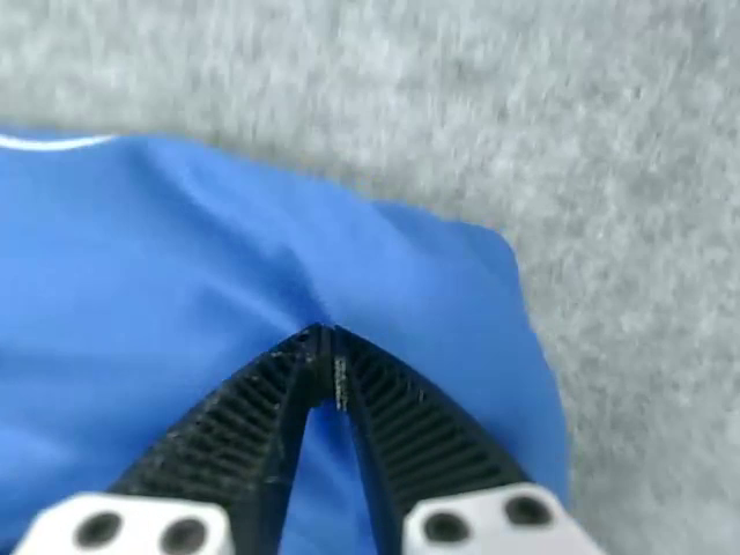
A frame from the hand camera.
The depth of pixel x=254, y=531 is 8.3 cm.
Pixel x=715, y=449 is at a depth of 14.2 cm.
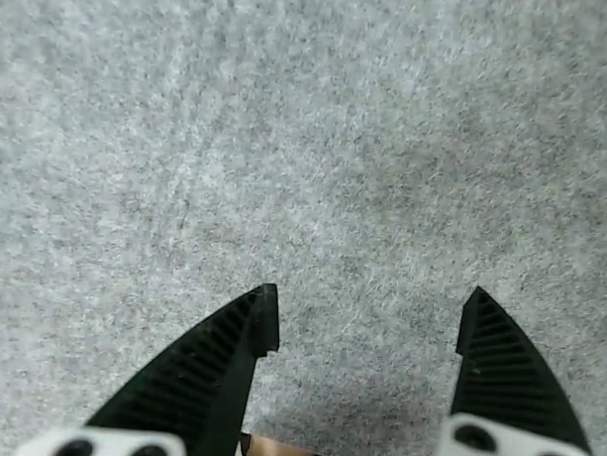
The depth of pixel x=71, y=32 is 14.3 cm.
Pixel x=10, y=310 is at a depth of 18.7 cm.
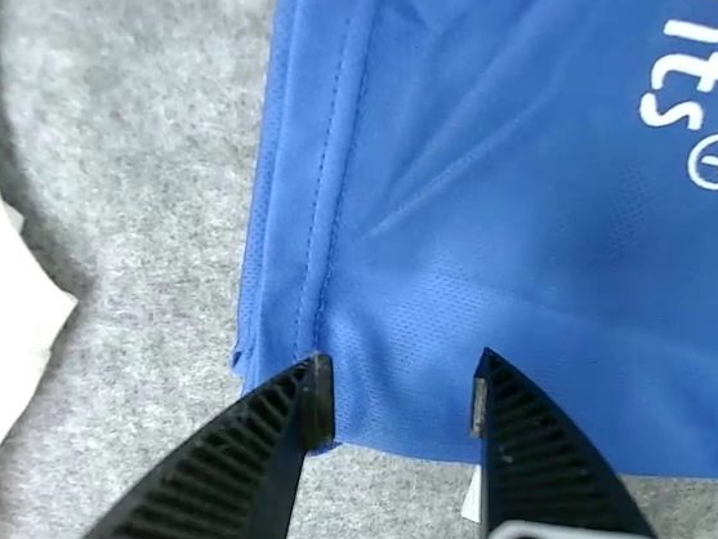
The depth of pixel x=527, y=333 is 16.0 cm.
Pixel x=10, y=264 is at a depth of 14.2 cm.
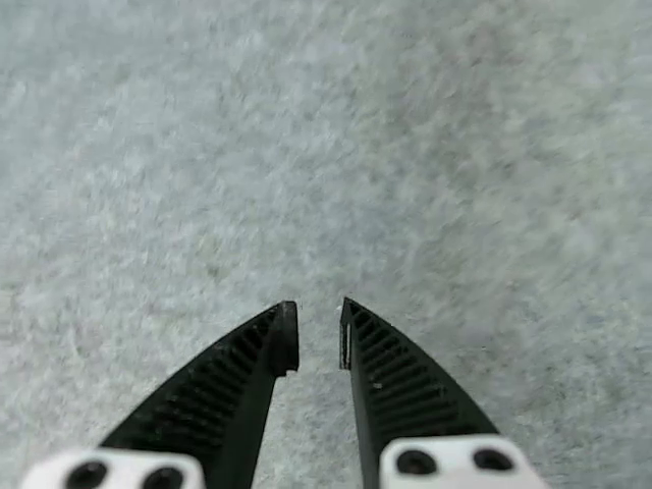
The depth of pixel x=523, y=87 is 23.5 cm.
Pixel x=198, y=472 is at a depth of 7.1 cm.
